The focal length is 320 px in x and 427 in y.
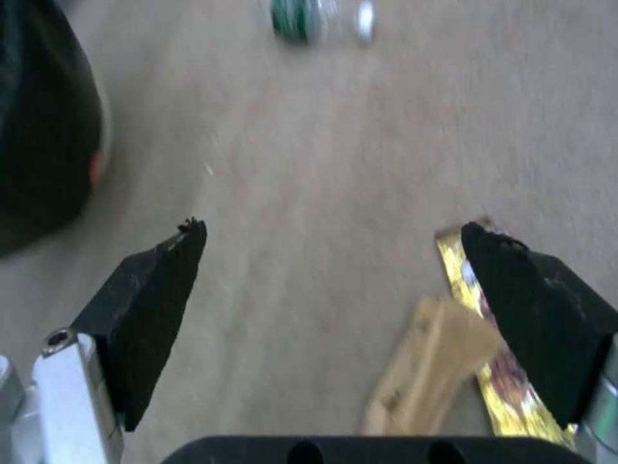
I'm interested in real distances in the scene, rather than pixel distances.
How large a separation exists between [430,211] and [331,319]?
14.2 cm

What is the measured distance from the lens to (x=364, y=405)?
1.021 ft

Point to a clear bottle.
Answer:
(309, 17)

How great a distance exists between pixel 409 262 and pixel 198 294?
0.830 ft

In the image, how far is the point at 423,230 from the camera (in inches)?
13.55

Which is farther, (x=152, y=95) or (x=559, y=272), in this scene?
(x=152, y=95)

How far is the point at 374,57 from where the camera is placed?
42.4 centimetres

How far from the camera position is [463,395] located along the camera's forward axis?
291mm

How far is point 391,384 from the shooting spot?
0.284 meters

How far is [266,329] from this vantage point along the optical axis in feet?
1.167

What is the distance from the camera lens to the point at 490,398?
276 mm

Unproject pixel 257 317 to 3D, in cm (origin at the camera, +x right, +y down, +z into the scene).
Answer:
(-6.0, 7.3, 36.2)

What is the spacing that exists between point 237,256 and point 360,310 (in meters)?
0.160

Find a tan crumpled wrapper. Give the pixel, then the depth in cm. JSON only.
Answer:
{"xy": [431, 367], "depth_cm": 25.8}

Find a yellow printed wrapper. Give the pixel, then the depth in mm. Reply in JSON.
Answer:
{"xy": [508, 392], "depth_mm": 273}

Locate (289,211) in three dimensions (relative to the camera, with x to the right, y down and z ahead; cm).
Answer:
(-2.5, -2.0, 39.0)

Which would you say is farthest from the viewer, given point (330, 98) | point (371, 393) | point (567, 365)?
point (330, 98)

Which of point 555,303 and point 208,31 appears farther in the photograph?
point 208,31

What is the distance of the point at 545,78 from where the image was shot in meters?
0.358
